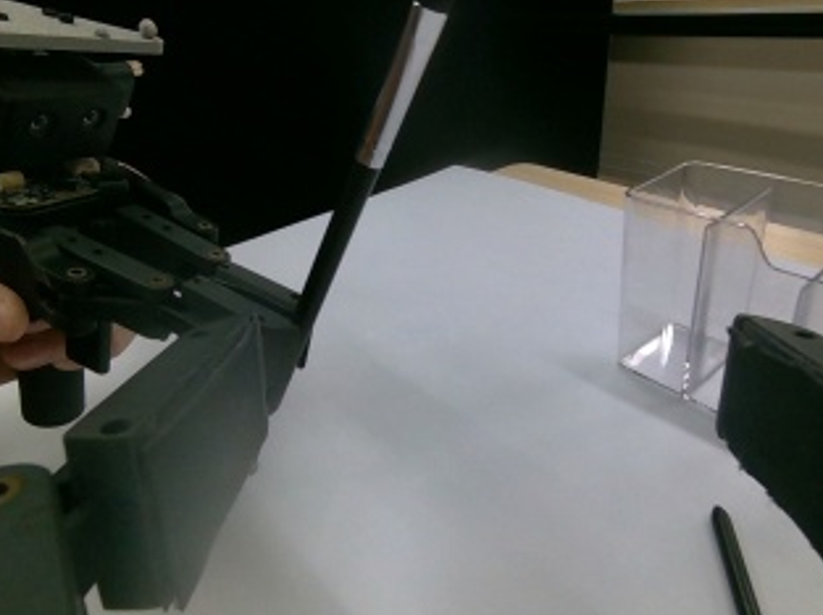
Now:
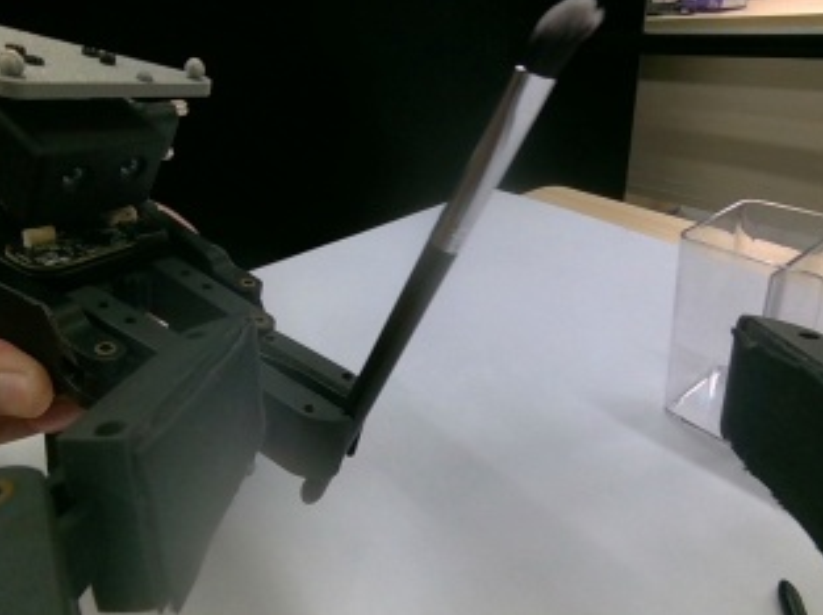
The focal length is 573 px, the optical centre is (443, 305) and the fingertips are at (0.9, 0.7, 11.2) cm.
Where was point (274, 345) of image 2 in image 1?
[230, 273]
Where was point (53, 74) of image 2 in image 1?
[18, 27]
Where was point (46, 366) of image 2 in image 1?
[21, 296]
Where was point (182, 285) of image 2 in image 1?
[144, 226]
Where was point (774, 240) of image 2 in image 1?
[712, 197]
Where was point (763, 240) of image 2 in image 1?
[705, 199]
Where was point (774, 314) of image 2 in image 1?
[711, 268]
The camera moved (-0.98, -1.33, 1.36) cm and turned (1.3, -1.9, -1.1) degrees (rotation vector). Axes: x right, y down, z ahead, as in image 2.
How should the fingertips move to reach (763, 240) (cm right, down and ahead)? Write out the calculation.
Same point in image 1: (705, 199)
Lens distortion: small
Corrected for the turn = (705, 199) rotated by (-1.3, 1.9, 1.1) degrees = (729, 216)
Disparity in x = 729 - 763 = -34 px
Pixels from centre = 729 - 443 = 286 px
Depth = (focal length × move right - pixels from centre × move ahead) / disparity = (573 × (-0.98) - 286 × 1.36) / (-34) = (-561.54 - 388.96) / (-34) = -950.5 / (-34) = 28.0 cm
Right of the camera ≈ 15.8 cm
Down from the camera ≈ -3.2 cm
Offset = (right, down, depth) - fingertips = (15.8, -3.2, 28.0) - (0.9, 0.7, 11.2) = (14.9, -3.9, 16.8) cm
Between the fingers? no
